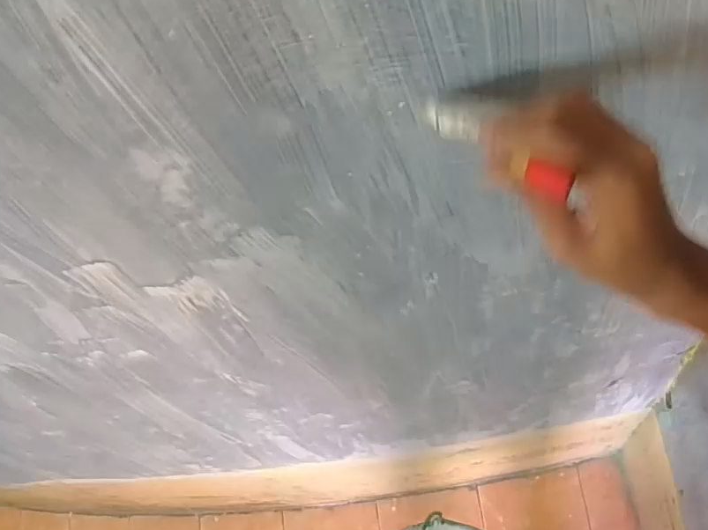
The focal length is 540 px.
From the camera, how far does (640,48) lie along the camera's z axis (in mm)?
334

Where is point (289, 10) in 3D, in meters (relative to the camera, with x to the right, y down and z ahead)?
(-0.043, -0.158, 0.311)

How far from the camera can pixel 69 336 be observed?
628 millimetres

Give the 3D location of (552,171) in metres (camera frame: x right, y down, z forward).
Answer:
(0.089, -0.042, 0.230)

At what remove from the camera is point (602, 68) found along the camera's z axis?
0.352 meters

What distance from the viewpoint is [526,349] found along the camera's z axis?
0.740 meters

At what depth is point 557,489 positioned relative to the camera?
139.2cm

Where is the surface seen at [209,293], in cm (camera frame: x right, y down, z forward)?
(-15.5, 3.0, 56.5)

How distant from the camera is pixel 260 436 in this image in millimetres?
959

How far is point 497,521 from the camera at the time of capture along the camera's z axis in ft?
4.619

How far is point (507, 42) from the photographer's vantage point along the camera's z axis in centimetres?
33.7

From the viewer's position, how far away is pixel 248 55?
338 millimetres
